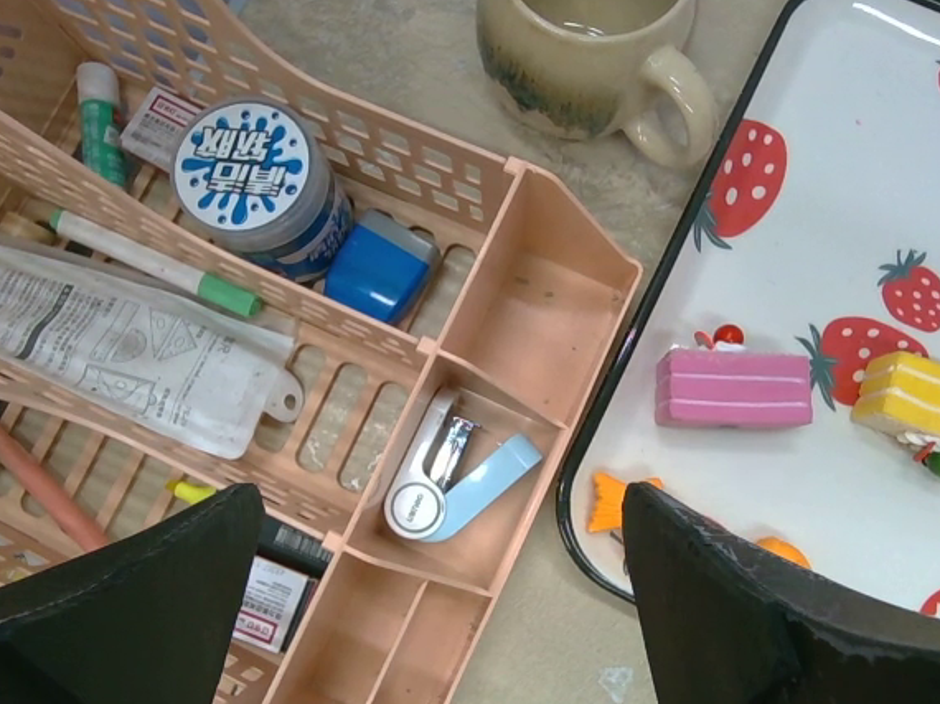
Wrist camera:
Scanning this image left to right, as in English, would you reach the pink cake at pixel 706,388 after or before the centre?
=> After.
If one arm comes in from the left edge of the photo and another from the right, which arm is nearer to the pink cake at pixel 706,388, right or left?
=> Right.
